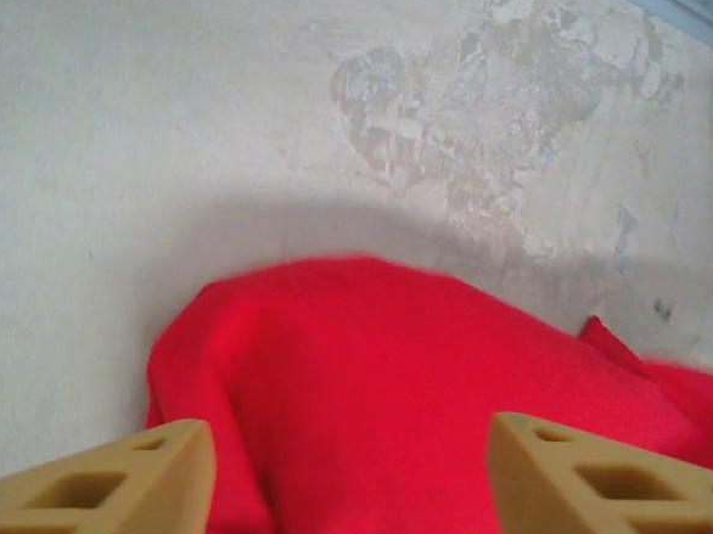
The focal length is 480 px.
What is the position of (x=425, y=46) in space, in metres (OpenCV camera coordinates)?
(0.042, -0.136, 0.291)

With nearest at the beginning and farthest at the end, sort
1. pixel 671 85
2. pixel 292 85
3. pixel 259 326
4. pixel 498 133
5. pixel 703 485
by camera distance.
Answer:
1. pixel 703 485
2. pixel 259 326
3. pixel 292 85
4. pixel 498 133
5. pixel 671 85

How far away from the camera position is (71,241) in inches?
7.50

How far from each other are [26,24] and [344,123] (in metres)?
0.15

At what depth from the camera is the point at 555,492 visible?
6.6 cm

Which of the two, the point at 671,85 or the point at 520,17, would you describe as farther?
the point at 671,85

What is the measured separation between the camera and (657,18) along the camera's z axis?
0.43m

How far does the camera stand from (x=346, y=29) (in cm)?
26.2

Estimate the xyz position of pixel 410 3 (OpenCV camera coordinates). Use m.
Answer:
(0.033, -0.161, 0.287)

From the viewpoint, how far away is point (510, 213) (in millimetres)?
327

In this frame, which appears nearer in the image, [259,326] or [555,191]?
[259,326]

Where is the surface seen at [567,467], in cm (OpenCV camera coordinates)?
(3.1, 2.9, 7.0)

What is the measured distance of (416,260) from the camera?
28.4cm

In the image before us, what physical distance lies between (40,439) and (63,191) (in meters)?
0.10

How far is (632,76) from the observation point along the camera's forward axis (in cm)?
41.1

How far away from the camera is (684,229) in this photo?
0.45 metres

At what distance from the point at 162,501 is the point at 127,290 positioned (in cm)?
15.1

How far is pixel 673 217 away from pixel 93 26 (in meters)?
0.47

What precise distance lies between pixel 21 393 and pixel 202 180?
115 millimetres

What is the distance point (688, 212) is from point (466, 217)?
287 mm

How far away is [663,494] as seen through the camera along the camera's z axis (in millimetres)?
65

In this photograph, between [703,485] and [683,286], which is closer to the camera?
[703,485]

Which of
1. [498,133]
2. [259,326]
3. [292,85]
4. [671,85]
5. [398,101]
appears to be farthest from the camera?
[671,85]
